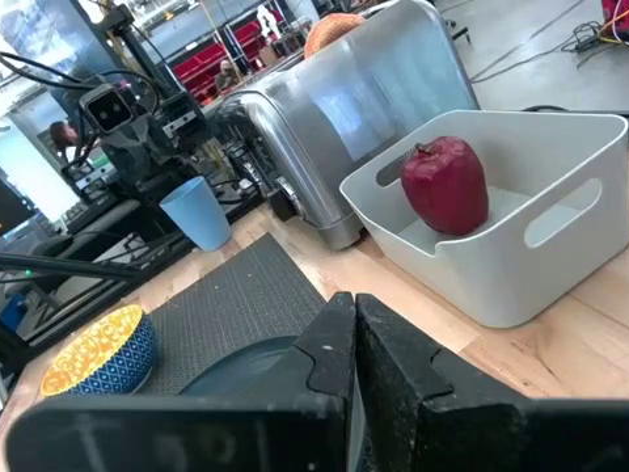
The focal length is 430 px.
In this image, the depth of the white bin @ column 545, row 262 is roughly two hundred forty-seven millimetres.
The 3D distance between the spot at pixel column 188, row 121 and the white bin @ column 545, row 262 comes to four hundred seventy millimetres.
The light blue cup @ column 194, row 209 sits six hundred fifty-one millimetres from the camera.
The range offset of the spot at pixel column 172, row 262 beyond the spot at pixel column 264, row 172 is two hundred thirty-seven millimetres.
